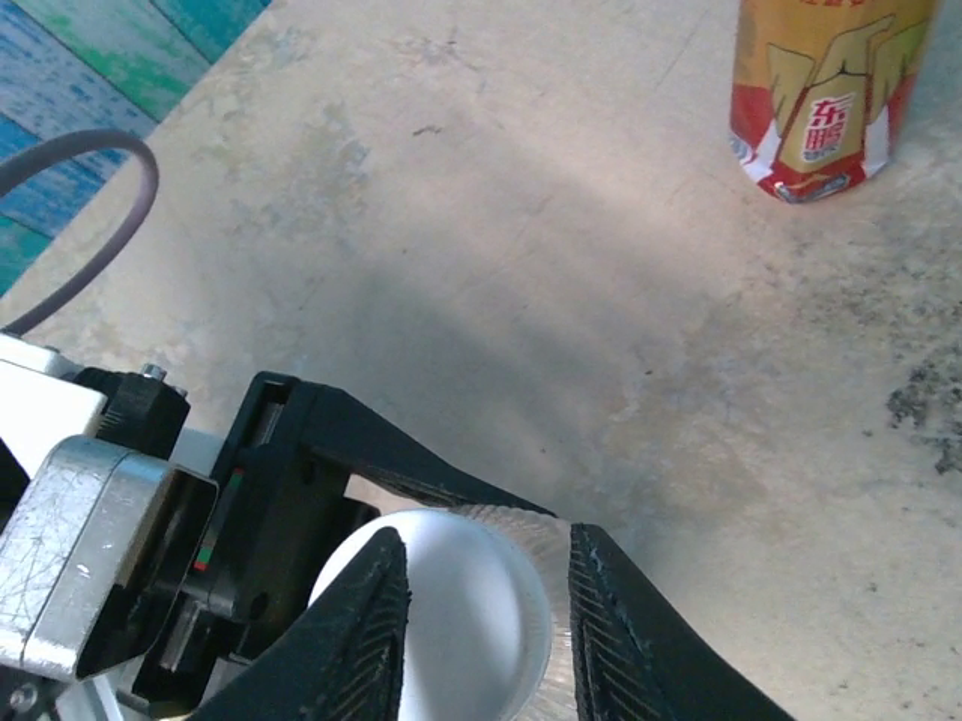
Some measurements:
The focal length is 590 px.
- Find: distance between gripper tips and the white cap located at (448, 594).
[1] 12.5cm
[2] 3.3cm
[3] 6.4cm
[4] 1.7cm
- 4
